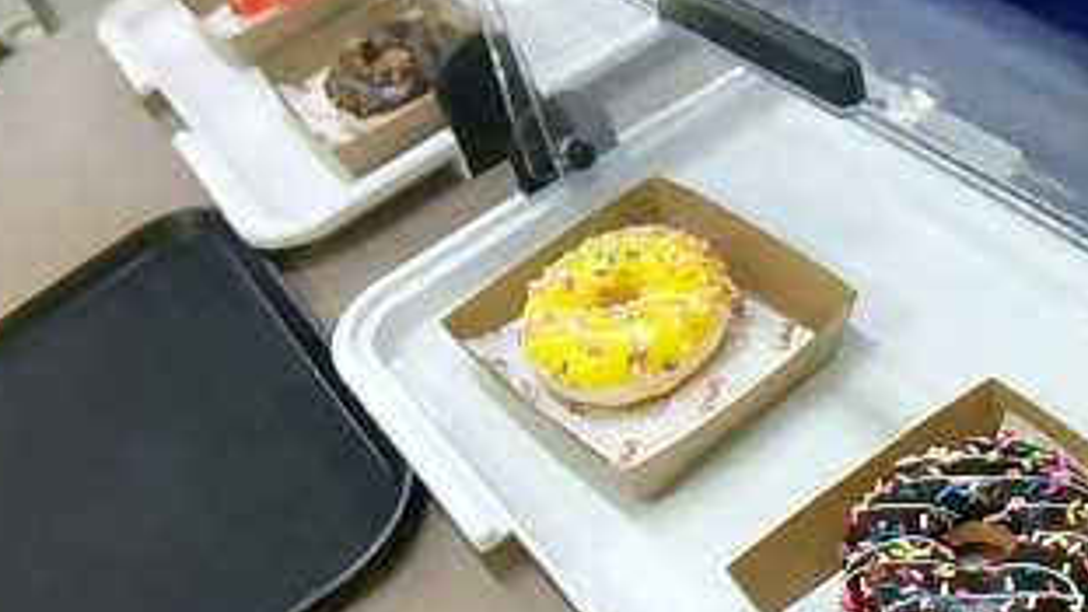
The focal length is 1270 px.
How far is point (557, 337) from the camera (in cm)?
53.9
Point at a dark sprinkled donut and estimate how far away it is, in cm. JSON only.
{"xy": [977, 554], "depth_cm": 42.2}
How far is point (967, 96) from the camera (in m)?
0.354
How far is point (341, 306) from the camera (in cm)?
64.7
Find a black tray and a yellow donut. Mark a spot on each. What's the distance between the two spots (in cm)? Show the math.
Black tray: pixel (138, 477), depth ≈ 58.7 cm
Yellow donut: pixel (627, 316), depth ≈ 54.1 cm
Offset in the image plane ≈ 26.6 cm
Depth offset = 58.7 - 54.1 = 4.6 cm
Total distance = √(offset in the image plane² + depth offset²) = √(26.6² + 4.6²) = 27.0 cm
